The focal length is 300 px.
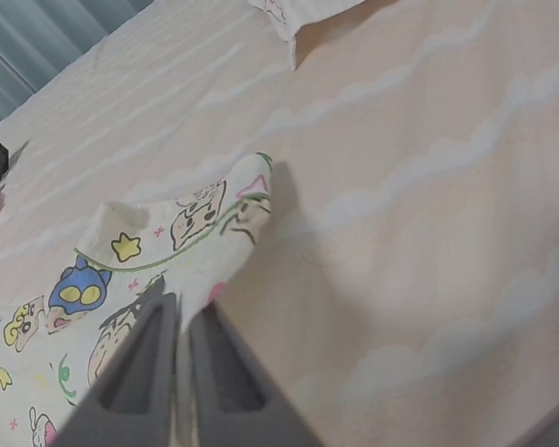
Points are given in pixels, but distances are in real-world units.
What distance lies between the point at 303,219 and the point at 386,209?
0.133 feet

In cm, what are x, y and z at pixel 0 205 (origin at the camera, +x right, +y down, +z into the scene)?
(-44.8, -0.1, 36.7)

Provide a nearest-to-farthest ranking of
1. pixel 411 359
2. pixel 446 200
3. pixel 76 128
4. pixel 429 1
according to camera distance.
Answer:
pixel 411 359
pixel 446 200
pixel 429 1
pixel 76 128

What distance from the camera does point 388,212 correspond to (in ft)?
0.480

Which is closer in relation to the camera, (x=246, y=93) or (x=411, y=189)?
(x=411, y=189)

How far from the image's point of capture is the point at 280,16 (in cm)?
21.9

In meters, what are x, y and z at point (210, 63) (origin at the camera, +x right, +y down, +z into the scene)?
(-0.069, -0.174, 0.297)

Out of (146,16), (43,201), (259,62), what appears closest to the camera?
(259,62)

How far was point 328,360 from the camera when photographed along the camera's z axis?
125mm

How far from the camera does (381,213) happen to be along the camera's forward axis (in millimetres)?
147

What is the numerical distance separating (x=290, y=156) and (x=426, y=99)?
8.5 cm

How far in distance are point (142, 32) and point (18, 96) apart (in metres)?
1.240

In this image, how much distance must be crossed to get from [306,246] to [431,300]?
0.194ft

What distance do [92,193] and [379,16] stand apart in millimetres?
308

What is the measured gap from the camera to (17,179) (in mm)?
399

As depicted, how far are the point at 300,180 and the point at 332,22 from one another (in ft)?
0.503

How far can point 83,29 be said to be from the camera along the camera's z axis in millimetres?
993

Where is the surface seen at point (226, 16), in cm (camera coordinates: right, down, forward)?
(-5.7, -28.2, 35.4)

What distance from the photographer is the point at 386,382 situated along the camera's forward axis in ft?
0.372

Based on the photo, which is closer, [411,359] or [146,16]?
[411,359]

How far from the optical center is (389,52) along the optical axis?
19.5 centimetres

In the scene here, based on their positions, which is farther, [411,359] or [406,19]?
[406,19]

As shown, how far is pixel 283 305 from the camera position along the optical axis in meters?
0.142
